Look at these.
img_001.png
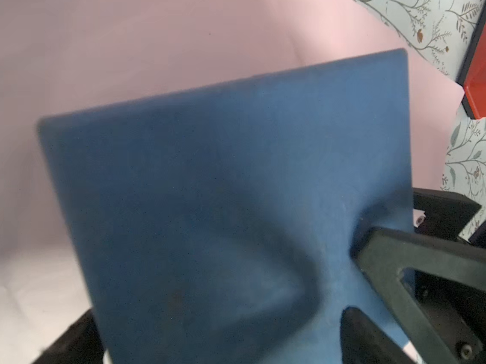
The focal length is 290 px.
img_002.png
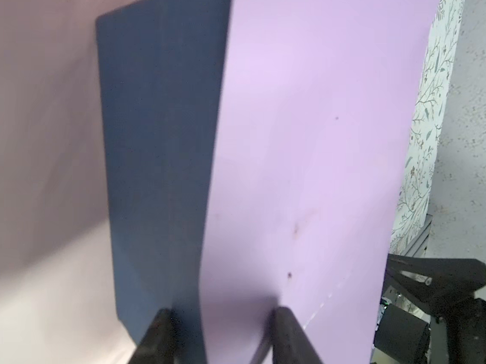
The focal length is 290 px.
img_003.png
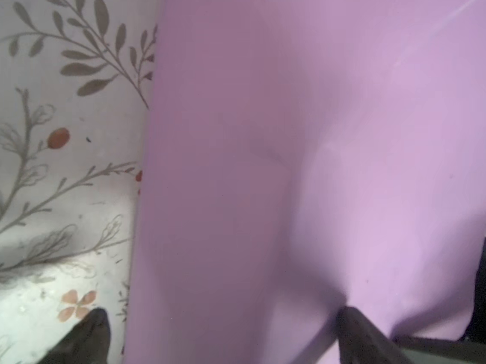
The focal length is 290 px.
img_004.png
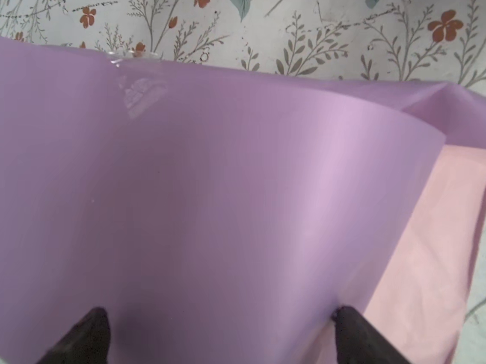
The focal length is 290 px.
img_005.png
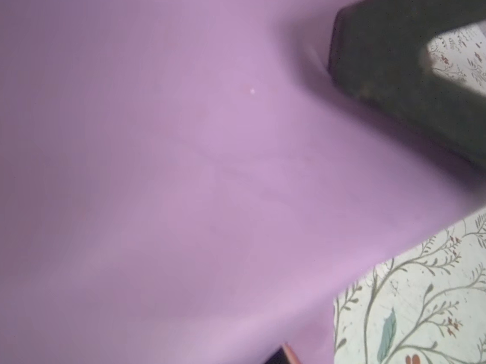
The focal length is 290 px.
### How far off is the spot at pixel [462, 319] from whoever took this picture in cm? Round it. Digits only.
20

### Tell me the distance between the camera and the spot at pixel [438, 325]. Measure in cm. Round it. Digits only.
18

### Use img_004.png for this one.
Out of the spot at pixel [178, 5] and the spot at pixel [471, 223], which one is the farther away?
spot at pixel [178, 5]

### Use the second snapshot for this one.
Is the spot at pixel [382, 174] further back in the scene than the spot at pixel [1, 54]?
Yes.

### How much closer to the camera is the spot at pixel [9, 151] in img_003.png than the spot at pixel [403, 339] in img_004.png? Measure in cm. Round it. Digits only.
6

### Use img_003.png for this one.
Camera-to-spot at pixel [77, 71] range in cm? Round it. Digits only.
10

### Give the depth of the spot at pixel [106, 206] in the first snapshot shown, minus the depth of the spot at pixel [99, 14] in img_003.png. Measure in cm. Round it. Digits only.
-3

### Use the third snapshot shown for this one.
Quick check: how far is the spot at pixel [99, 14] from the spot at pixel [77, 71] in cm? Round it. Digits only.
2

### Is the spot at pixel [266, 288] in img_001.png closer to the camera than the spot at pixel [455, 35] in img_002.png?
Yes.

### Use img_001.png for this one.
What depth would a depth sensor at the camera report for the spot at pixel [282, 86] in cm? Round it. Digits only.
9

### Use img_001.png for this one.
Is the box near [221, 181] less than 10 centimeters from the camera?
Yes.

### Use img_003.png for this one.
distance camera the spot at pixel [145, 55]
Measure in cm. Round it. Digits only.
11

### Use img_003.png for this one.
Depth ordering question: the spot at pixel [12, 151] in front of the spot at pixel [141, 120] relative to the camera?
Yes.

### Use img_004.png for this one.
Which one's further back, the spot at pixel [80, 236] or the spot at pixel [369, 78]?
spot at pixel [369, 78]

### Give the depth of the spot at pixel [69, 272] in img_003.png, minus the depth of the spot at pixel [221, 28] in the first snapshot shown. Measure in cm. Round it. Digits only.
-3

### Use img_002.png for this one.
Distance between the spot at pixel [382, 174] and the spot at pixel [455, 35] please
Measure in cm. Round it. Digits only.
52

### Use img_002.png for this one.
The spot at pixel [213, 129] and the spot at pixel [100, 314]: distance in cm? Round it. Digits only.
12

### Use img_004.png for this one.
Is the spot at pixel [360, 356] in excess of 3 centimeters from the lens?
Yes.

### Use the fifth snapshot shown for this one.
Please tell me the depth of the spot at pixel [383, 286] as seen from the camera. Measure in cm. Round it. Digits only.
17

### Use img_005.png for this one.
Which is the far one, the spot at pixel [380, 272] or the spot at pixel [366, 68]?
spot at pixel [380, 272]

